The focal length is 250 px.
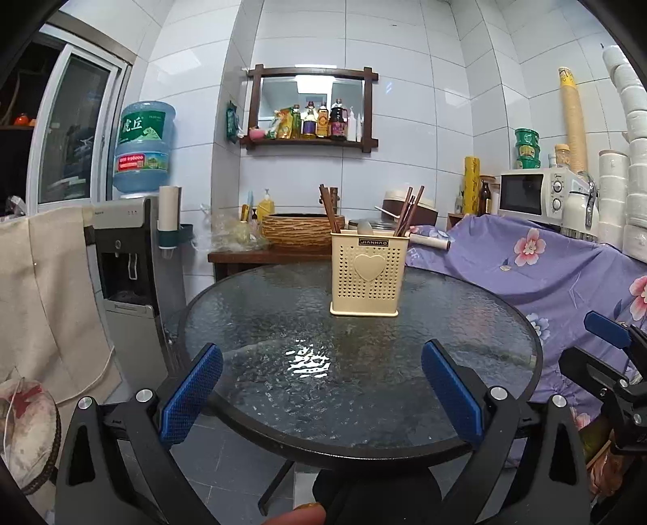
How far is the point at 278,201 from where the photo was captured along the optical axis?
1370mm

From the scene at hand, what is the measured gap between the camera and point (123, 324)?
0.790m

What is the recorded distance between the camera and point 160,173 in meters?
0.799

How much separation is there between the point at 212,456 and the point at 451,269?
121.6 cm

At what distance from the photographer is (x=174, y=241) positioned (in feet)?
2.654

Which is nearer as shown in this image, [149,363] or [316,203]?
[149,363]

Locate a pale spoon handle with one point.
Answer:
[365,226]

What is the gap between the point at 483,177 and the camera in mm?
1137

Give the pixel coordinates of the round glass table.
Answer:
[506,323]

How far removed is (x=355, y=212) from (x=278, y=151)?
57.8 cm

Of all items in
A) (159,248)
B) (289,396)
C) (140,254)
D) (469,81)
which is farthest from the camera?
(469,81)

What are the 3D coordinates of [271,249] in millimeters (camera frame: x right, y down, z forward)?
(-220, -93, 1038)

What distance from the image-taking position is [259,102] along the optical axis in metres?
1.176

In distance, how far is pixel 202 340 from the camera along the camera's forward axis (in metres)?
0.357

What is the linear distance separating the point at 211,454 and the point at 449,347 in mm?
950

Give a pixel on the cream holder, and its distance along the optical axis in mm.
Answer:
(367, 275), 447 mm

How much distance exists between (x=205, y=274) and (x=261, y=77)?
119.6 cm

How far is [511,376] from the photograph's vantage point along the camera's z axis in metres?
0.261

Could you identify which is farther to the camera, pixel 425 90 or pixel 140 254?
pixel 425 90

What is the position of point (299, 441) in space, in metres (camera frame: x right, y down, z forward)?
(-0.022, 0.160, 0.193)
